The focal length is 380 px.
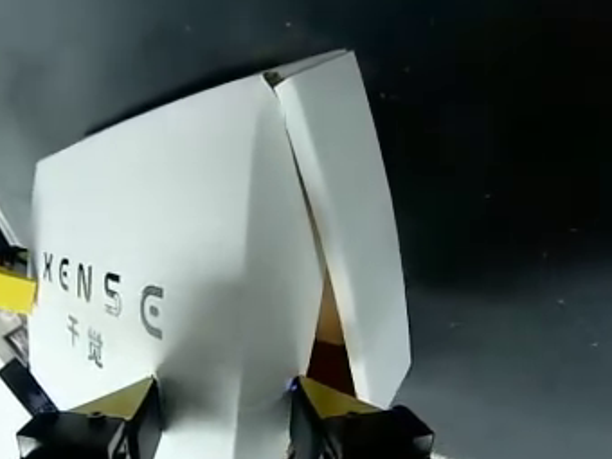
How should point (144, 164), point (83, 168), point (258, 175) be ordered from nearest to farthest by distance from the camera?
point (258, 175), point (144, 164), point (83, 168)

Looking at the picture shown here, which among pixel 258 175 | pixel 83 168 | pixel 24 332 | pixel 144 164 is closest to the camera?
pixel 258 175

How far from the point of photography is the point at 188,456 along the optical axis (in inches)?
3.91

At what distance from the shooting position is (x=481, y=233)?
11.7cm

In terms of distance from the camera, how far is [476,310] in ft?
0.433

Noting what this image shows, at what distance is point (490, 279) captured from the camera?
0.403 feet

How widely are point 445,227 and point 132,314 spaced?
0.110m

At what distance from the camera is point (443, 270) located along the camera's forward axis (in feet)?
0.434

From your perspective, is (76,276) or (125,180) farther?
(76,276)

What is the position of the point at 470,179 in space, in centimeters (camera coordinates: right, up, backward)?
(5.2, 1.6, -11.1)

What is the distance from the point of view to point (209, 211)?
0.095 meters

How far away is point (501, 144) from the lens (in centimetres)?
10.0

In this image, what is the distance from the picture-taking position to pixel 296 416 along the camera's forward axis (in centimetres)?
10.3

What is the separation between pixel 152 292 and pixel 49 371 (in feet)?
0.448

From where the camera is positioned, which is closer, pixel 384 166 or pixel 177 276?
pixel 177 276

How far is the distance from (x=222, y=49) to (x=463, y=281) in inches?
4.88

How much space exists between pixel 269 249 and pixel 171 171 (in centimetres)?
3.7

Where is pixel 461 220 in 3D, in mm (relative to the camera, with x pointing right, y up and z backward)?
(52, 3, -119)

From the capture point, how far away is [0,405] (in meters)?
2.254

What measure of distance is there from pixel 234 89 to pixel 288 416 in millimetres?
96

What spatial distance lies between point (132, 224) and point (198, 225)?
0.109 feet

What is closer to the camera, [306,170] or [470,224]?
[306,170]

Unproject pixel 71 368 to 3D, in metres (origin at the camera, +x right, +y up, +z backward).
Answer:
(-0.112, -0.068, -0.150)
